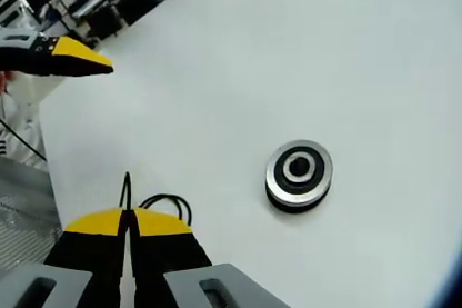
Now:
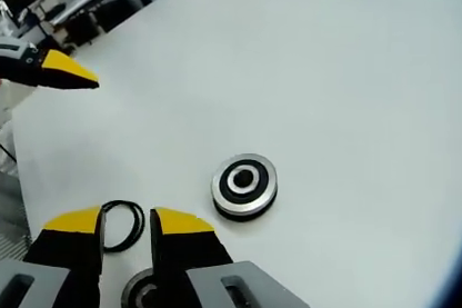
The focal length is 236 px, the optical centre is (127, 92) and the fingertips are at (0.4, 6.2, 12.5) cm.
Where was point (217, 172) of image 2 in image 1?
[270, 161]
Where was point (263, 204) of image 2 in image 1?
[320, 194]
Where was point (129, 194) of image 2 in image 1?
[172, 187]
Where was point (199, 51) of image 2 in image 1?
[232, 38]
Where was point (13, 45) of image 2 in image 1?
[23, 35]
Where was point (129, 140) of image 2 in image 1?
[166, 130]
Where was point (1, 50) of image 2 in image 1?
[11, 41]
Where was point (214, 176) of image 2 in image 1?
[268, 164]
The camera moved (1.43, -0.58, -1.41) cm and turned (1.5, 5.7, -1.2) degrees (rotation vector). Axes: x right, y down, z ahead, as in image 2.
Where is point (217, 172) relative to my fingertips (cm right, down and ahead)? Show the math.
Same point in image 1: (270, 161)
Lens distortion: too large to triangulate
Depth ≈ 13.9 cm
Right of the camera ≈ 5.8 cm
Down from the camera ≈ 5.2 cm
From the fingertips = (right, down, depth) - fingertips = (5.8, 5.2, 13.9) - (0.4, 6.2, 12.5) = (5.4, -1.0, 1.4) cm
Between the fingers? no
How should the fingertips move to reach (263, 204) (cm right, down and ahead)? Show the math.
Same point in image 1: (320, 194)
Lens distortion: too large to triangulate
Depth ≈ 10.6 cm
Right of the camera ≈ 7.7 cm
Down from the camera ≈ 6.3 cm
From the fingertips = (right, down, depth) - fingertips = (7.7, 6.3, 10.6) - (0.4, 6.2, 12.5) = (7.3, 0.1, -1.9) cm
Between the fingers? no
